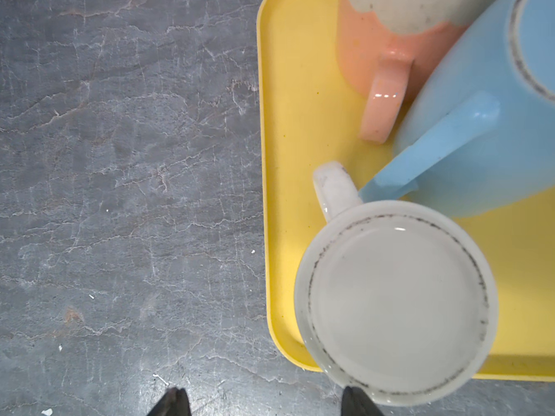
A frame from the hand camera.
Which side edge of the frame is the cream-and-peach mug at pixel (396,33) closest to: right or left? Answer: Right.
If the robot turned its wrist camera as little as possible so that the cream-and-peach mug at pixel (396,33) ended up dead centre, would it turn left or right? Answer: Right.
